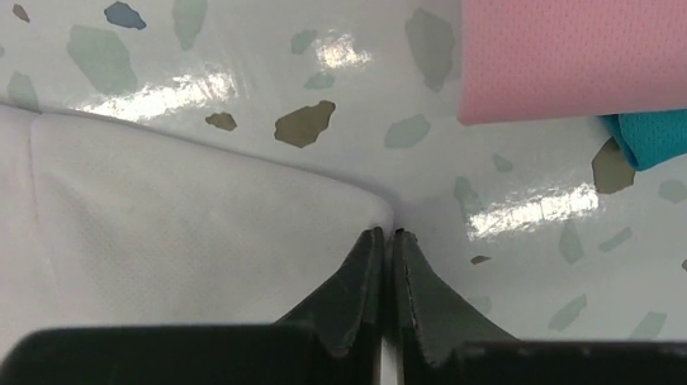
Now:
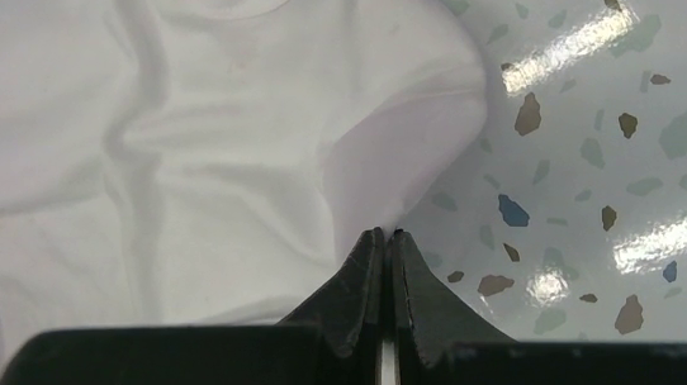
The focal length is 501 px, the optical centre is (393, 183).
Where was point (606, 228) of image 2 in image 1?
out of view
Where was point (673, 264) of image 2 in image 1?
out of view
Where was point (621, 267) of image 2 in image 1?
out of view
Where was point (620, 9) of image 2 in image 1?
out of view
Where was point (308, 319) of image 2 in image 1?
on the gripper
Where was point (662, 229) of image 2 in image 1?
out of view
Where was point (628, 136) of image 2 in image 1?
out of view
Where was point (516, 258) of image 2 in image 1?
out of view
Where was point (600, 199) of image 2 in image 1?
out of view
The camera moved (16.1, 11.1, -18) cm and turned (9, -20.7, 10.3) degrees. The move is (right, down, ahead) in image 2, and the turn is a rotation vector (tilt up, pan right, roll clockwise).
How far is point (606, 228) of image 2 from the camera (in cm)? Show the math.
In image 1: out of view, so can't triangulate
Depth by eye ≈ 26.1 cm
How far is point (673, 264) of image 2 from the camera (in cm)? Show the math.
In image 1: out of view, so can't triangulate
Depth by eye ≈ 25.3 cm
